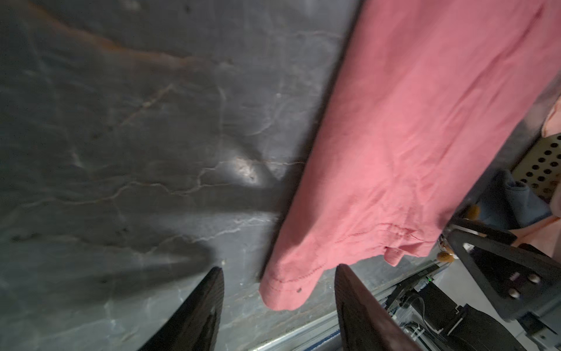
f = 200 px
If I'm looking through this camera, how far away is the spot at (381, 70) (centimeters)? roughly 7.8 cm
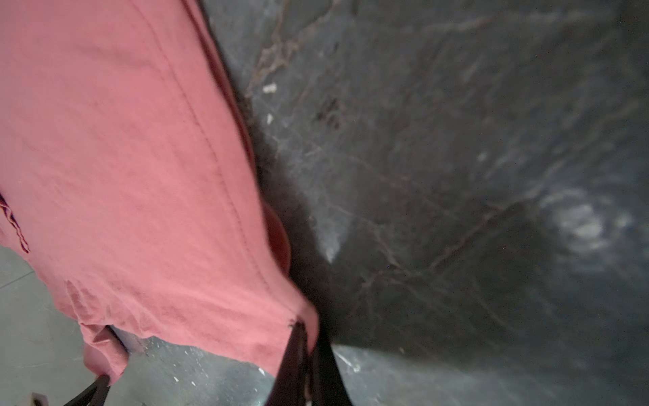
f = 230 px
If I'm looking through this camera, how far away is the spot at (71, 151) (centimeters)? roughly 12.3 cm
